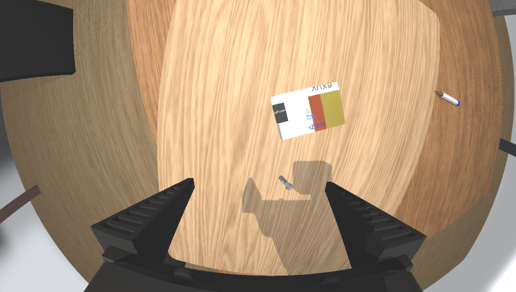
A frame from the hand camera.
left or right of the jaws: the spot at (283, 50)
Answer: Right.
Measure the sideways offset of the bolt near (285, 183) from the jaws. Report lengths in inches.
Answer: 1.2in right.
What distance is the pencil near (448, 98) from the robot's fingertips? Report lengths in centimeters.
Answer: 35.4cm.
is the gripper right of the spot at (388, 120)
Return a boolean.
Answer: False
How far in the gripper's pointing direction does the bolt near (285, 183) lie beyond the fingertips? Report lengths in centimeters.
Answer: 12.7cm.
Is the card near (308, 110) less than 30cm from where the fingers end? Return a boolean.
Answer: True
